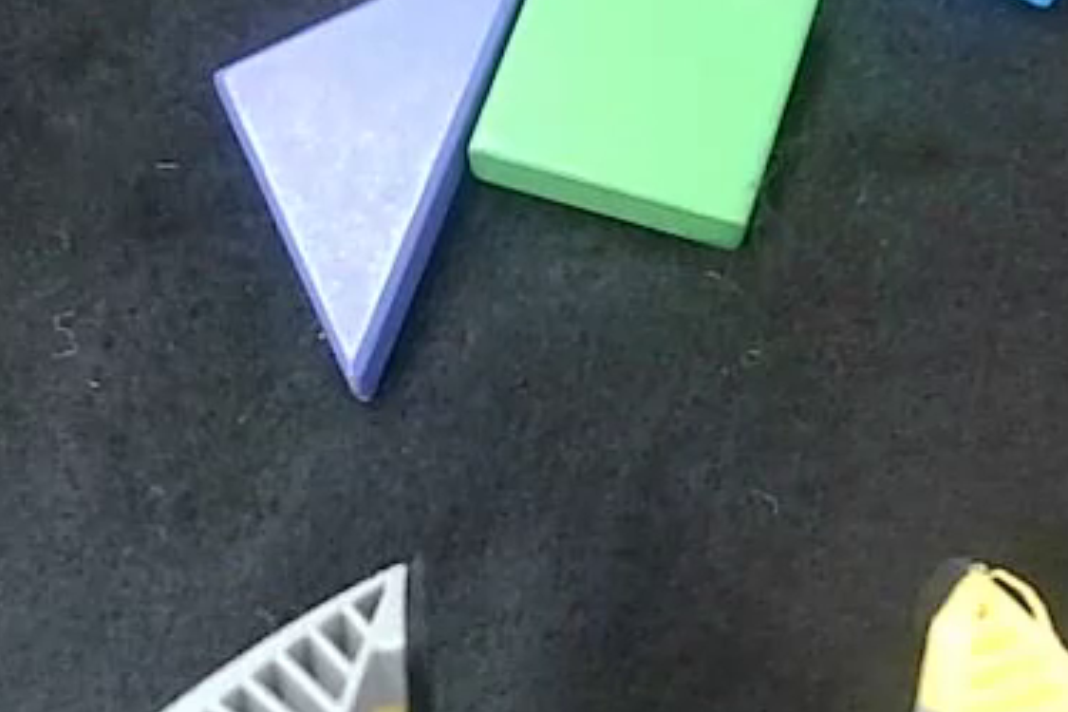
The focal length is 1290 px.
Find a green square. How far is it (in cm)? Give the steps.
Pixel: (642, 78)
Edge pixels: (509, 42), (780, 120)
Size in pixels = √((780 - 509)² + (120 - 42)²) = 282 px
Actual size ≈ 3.6 cm
Distance = focal length · actual size / size in pixels = 1290 · 3.6 / 282 = 16.5 cm
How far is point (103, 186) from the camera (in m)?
0.178
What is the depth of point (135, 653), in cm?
16.7
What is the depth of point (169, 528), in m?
0.169
